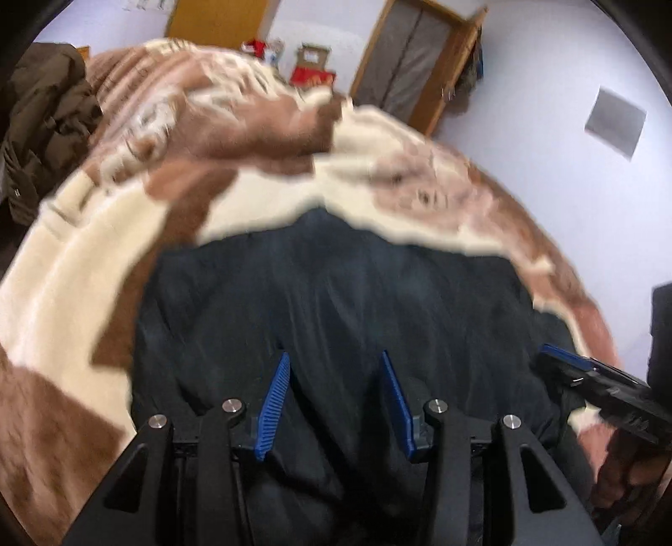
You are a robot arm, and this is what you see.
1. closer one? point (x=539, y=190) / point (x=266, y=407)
point (x=266, y=407)
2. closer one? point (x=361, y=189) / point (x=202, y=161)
point (x=202, y=161)
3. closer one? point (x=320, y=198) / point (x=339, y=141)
point (x=320, y=198)
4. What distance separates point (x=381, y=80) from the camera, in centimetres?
206.7 cm
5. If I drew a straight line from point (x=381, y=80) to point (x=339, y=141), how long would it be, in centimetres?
259.1 cm
